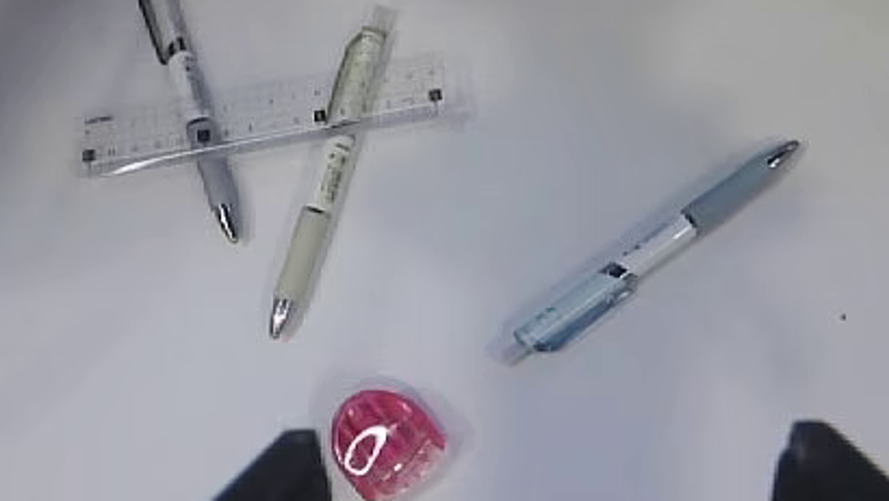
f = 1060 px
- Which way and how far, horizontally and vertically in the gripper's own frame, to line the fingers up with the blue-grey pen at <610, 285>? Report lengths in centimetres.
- In the tool frame, pointing the fingers straight at the blue-grey pen at <610, 285> calls for a shift of 3.1cm right and 12.0cm down.
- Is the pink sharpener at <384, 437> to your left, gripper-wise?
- Yes
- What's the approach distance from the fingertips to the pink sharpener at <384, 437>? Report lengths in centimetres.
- 24.0cm ahead.
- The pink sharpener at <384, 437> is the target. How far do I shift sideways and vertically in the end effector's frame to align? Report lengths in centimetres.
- It's 5.7cm left and 16.6cm down in the gripper's frame.
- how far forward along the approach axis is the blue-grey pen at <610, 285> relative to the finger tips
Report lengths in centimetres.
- About 27.4cm.
